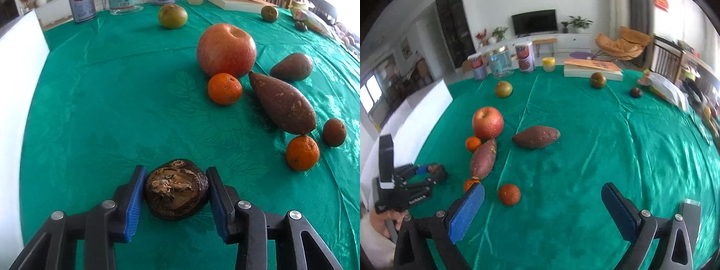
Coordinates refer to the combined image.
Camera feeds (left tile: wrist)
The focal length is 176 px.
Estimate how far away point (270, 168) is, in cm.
12.9
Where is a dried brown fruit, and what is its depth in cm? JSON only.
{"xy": [176, 193], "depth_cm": 9.2}
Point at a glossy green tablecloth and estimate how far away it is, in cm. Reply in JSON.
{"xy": [108, 97], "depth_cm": 17.7}
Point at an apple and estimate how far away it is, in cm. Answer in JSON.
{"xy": [226, 49], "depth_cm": 15.6}
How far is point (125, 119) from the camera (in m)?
0.159
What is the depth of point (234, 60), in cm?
16.0
